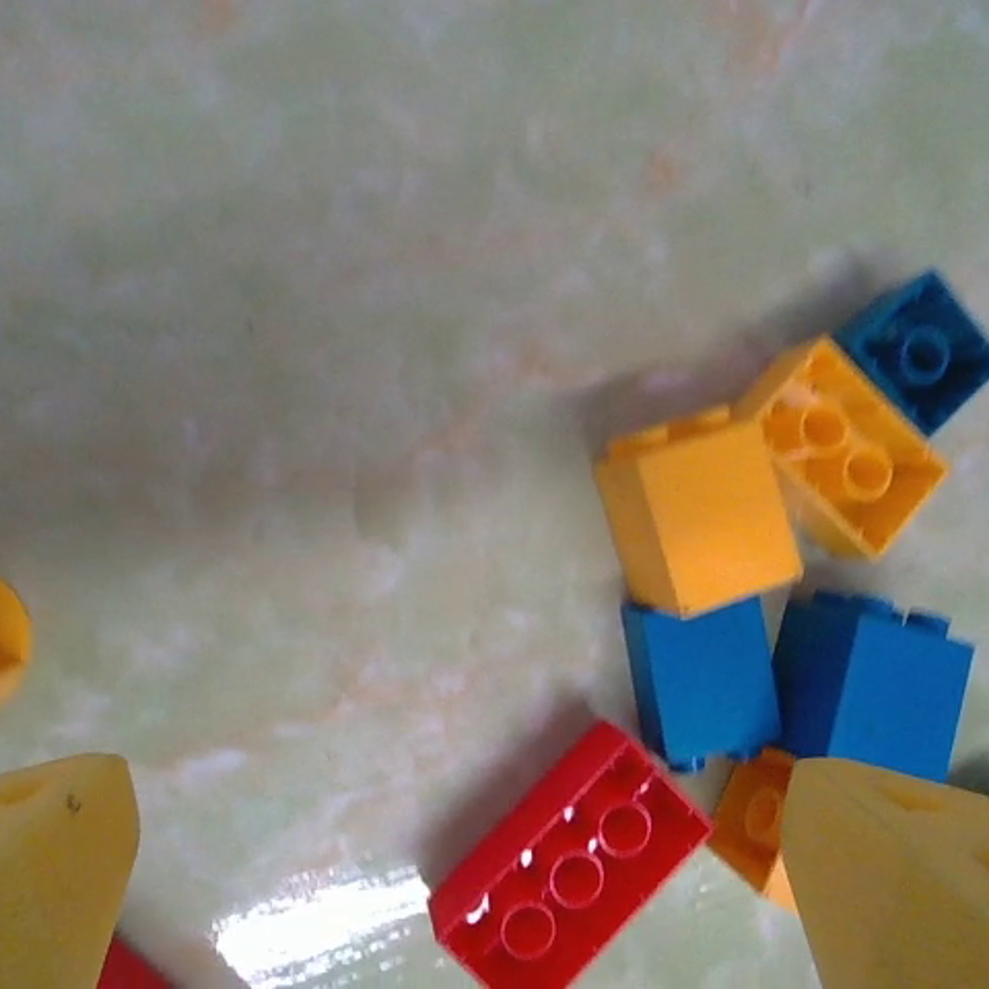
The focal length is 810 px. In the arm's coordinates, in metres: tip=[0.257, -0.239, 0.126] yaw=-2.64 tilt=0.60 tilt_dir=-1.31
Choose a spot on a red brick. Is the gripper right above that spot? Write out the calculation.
Red brick: pixel (571, 872)
Spot straight below the gripper: (387, 643)
Offset right in the picture ≈ 0.044 m
Offset up in the picture ≈ -0.053 m
Picture right, in the arm's axes = (cos(yaw), sin(yaw)) = (cos(-2.64), sin(-2.64)) = (-0.877, -0.481)
Picture up, in the arm's axes = (-sin(yaw), cos(yaw)) = (0.481, -0.877)
Move = offset right * picture right + offset up * picture up = 0.044 * (-0.877, -0.481) + (-0.053) * (0.481, -0.877) = (-0.064, 0.025) m
New position = tip + move = (0.257, -0.239) + (-0.064, 0.025) = (0.193, -0.214) m
Distance to move = sqrt((-0.064)^2 + 0.025^2) = 0.069 m
Lined up (within 0.02 m)? 0.069 >= 0.02, so no
